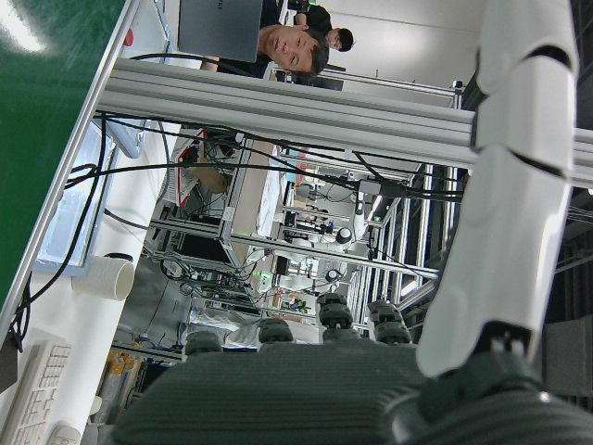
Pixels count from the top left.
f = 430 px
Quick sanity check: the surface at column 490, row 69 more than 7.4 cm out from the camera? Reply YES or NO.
YES.
